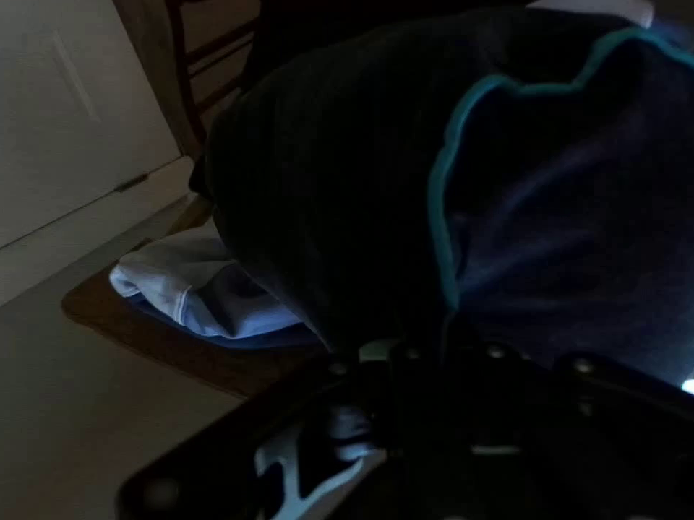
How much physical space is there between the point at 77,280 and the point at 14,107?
0.411m

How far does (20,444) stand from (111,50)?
1018 mm

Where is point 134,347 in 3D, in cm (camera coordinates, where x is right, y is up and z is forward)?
(-25.0, -10.3, 61.4)

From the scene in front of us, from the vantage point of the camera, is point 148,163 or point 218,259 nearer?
point 218,259

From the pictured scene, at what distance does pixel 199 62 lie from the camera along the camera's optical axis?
2.427 feet

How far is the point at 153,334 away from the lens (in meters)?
0.625

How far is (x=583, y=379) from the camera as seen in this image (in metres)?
0.117

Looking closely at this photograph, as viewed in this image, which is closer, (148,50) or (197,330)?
(197,330)

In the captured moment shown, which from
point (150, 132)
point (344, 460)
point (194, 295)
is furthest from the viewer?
point (150, 132)

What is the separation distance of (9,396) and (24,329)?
17.2 cm

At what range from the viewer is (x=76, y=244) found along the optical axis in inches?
51.15

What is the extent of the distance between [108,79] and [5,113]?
0.316 metres

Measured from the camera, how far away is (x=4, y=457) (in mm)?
865

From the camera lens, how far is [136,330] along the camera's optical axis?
2.073ft

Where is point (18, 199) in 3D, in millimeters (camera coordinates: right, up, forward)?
(-735, 135, 1166)

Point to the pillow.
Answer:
(328, 180)

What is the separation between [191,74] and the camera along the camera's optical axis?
2.416 feet

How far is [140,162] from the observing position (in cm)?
150.2
